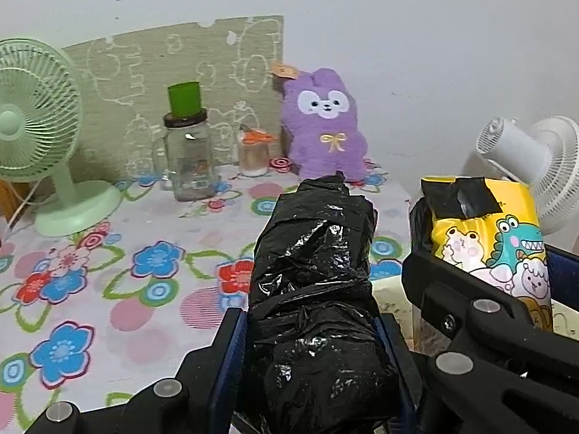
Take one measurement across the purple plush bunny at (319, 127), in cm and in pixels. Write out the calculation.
Physical span ~ 11.5 cm
Edges: (291, 133), (356, 121)
Span in the image = sqrt((356 - 291)**2 + (133 - 121)**2) = 66 px
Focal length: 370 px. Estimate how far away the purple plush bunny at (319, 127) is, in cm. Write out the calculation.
Depth = focal length * physical span / span in the image = 370 * 11.5 / 66 = 64.5 cm
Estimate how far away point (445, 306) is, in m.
0.093
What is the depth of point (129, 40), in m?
0.557
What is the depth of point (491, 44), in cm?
71.9
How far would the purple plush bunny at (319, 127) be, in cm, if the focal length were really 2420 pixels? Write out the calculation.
Depth = focal length * physical span / span in the image = 2420 * 11.5 / 66 = 421.7 cm
